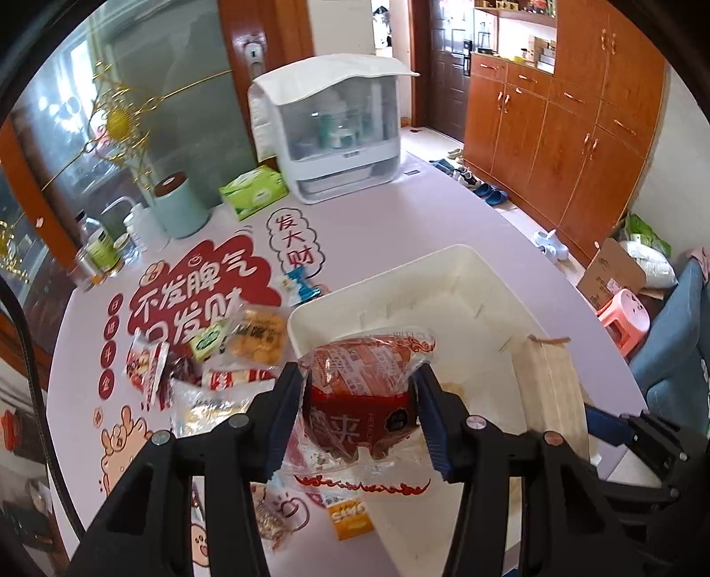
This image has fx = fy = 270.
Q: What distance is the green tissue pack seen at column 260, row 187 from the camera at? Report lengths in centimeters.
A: About 53.2 cm.
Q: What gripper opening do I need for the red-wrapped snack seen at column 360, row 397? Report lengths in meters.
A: About 0.042 m.
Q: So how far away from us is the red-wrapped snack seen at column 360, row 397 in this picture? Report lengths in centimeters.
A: About 9.1 cm.
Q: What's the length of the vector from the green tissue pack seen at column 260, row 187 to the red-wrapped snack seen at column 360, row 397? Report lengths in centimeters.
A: About 56.1 cm.
